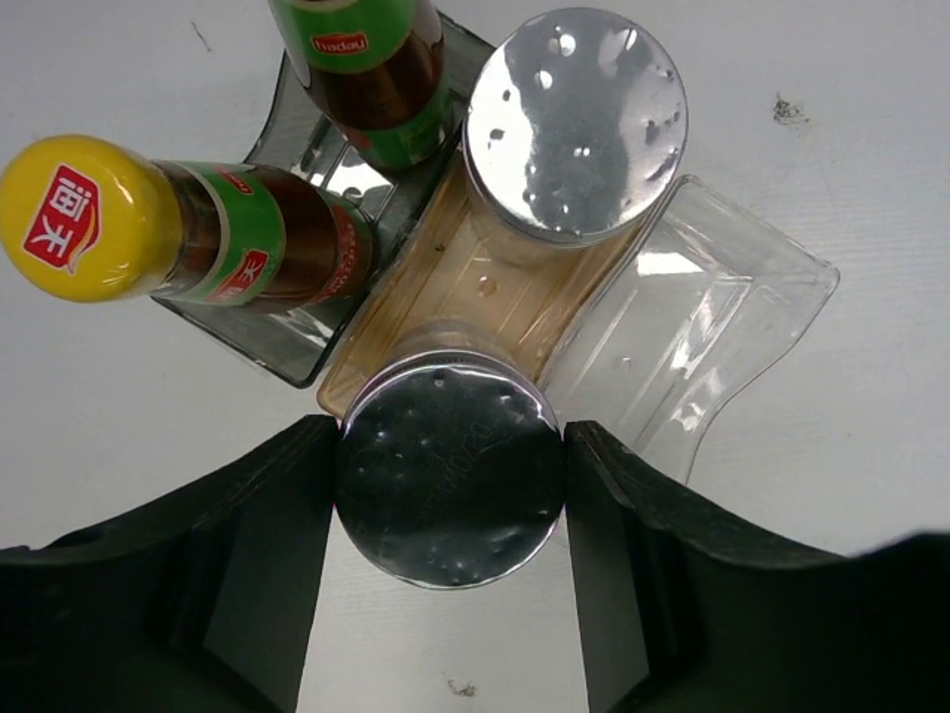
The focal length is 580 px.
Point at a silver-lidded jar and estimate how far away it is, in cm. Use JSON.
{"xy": [575, 122], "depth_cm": 14.4}
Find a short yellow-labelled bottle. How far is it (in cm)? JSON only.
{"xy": [104, 223], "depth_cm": 11.2}
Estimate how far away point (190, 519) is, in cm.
8.2
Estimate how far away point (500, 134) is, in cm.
14.6
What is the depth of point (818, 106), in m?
0.284
